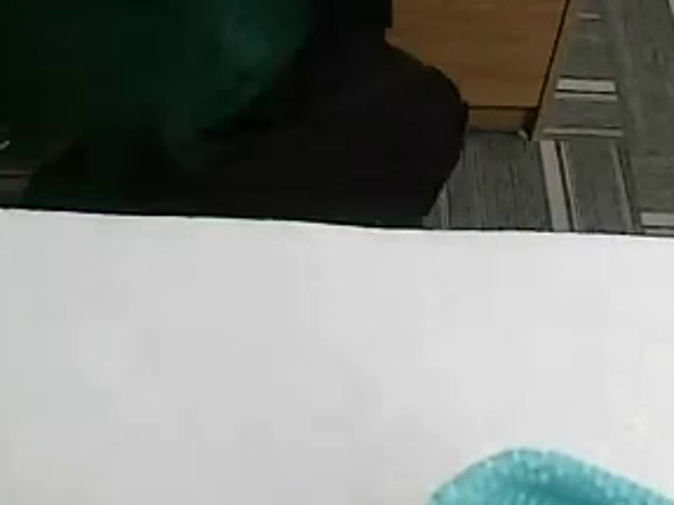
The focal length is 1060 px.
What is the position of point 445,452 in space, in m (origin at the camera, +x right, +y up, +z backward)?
(0.032, -0.060, -0.317)

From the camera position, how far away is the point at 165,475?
311 mm

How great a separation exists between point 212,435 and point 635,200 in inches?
46.63

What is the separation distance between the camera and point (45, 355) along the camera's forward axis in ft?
1.079

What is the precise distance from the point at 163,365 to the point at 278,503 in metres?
0.056

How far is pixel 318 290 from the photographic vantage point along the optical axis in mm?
344

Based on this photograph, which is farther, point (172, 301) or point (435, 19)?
point (435, 19)

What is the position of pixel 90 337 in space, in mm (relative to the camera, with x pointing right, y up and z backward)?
(-74, -26, -333)

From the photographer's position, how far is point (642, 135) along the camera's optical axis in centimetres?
147.4

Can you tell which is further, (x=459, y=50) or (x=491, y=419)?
(x=459, y=50)

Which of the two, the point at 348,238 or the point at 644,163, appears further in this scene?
the point at 644,163

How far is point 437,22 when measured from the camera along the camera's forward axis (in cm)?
132.6

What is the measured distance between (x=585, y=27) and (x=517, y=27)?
0.959 ft

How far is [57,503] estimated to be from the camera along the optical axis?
30.6 centimetres

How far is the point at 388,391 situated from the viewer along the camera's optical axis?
32.6cm

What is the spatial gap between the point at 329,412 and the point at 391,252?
61mm

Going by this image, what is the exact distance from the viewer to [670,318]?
0.343 meters

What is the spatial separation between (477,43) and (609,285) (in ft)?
3.432

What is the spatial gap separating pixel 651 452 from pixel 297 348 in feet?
0.379

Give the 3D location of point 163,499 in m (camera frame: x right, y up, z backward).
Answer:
(-0.049, -0.071, -0.307)

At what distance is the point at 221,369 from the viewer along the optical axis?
1.078ft
